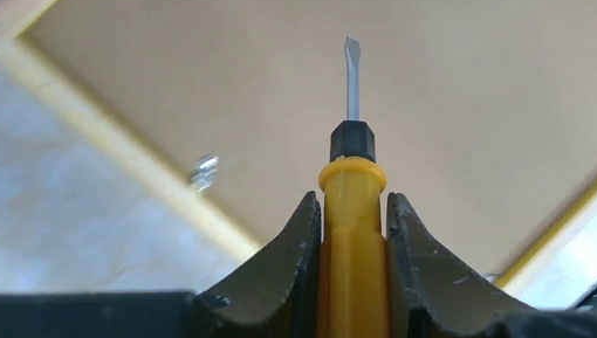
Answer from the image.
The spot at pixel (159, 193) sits 289 mm from the camera.
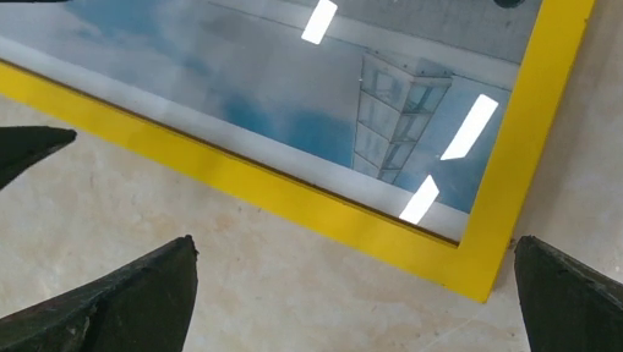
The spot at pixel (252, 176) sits 298 mm from the camera.
